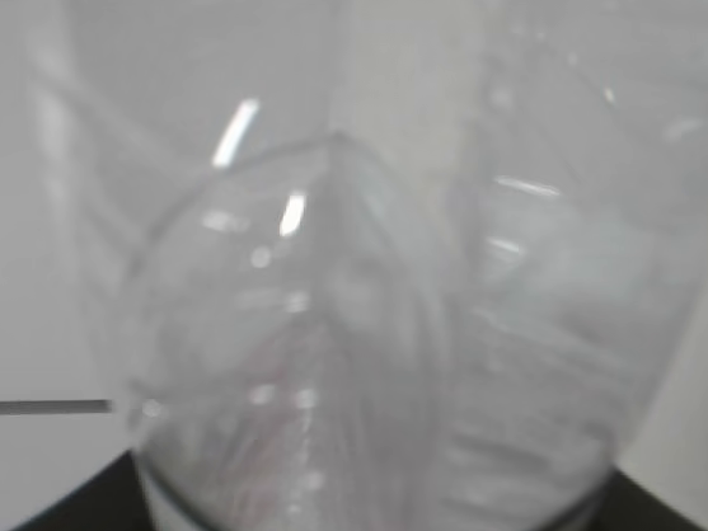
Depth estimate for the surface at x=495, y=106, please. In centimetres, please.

35 centimetres

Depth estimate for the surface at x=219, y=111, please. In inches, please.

14 inches

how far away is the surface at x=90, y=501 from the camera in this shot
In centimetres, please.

8 centimetres

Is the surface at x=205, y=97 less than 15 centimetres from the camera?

no

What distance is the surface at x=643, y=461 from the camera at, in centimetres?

30 centimetres

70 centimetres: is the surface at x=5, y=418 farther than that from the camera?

no

